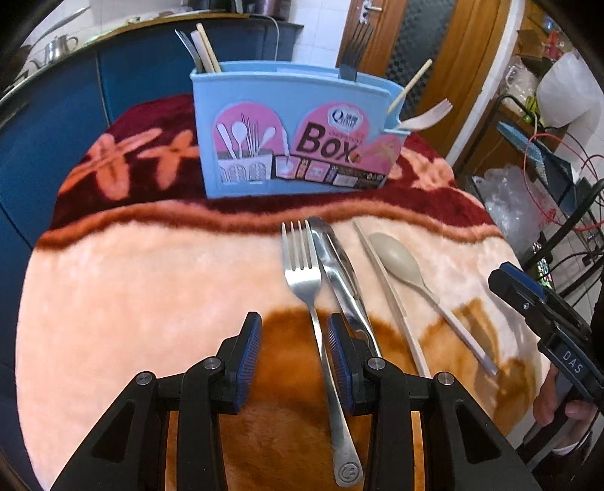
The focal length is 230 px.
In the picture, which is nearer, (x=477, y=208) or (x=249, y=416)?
(x=249, y=416)

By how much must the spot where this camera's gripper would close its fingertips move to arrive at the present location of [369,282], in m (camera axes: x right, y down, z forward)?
(0.053, -0.018, 0.032)

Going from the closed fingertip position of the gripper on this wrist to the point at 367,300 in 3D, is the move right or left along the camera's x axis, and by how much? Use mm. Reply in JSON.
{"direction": "right", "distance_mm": 49}

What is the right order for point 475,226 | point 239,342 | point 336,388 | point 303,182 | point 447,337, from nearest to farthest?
1. point 239,342
2. point 336,388
3. point 447,337
4. point 303,182
5. point 475,226

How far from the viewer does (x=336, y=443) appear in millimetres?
100

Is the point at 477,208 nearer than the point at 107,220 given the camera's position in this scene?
No

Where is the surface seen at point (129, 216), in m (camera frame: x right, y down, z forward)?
(-0.145, -0.037, 0.161)

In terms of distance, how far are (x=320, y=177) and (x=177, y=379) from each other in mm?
183

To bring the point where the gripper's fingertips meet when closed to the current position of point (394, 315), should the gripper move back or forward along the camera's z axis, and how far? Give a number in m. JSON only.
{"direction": "forward", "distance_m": 0.021}

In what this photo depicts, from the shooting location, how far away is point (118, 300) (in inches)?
4.89

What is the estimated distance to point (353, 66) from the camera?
0.120 metres

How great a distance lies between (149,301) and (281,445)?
0.392ft

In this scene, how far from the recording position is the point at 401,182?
27.7 cm

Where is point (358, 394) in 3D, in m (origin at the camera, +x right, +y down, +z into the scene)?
(0.021, 0.045, 0.066)

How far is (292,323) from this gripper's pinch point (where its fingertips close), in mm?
10

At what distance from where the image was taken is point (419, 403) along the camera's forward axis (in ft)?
0.209

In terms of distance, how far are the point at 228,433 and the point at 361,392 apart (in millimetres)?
83

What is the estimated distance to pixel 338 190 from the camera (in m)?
0.215

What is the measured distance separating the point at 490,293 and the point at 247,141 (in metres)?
0.264

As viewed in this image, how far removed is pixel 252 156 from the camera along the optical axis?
0.538 ft

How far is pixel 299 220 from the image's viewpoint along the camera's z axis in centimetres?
18.4

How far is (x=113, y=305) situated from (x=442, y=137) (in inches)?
64.45

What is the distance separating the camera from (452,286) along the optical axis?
0.567ft

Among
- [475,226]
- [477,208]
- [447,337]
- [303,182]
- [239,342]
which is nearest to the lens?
[239,342]

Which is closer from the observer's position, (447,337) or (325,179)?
(447,337)

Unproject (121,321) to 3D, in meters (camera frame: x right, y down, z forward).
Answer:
(-0.116, 0.042, 0.118)

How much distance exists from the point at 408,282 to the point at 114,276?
222mm
